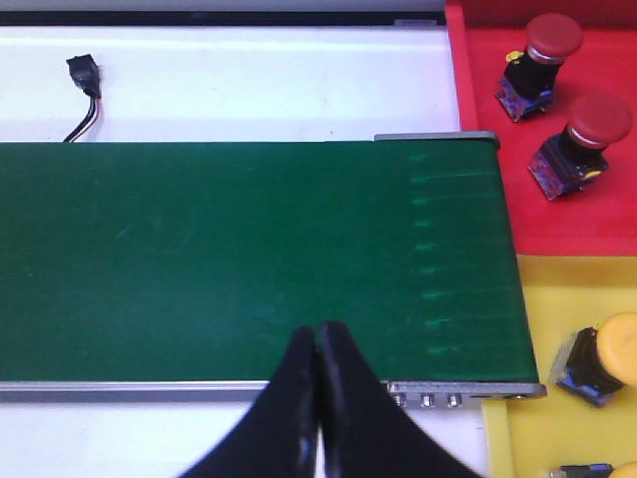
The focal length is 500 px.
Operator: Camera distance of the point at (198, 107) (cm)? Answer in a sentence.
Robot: Relative to the camera, the point at (198, 107) sits at a depth of 42.0 cm.
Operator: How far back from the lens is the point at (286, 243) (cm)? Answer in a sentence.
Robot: The camera is separated from the point at (286, 243) by 29.1 cm.
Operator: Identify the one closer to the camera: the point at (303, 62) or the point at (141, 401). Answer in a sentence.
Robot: Comparing how far the point at (303, 62) and the point at (141, 401) are from the camera, the nearer is the point at (141, 401).
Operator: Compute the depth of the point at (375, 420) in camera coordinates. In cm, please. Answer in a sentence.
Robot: The camera is separated from the point at (375, 420) by 7.7 cm.
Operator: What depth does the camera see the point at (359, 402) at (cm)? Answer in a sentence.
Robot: The point at (359, 402) is at a depth of 8.2 cm.
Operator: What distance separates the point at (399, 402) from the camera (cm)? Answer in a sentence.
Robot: The camera is separated from the point at (399, 402) by 26.6 cm.
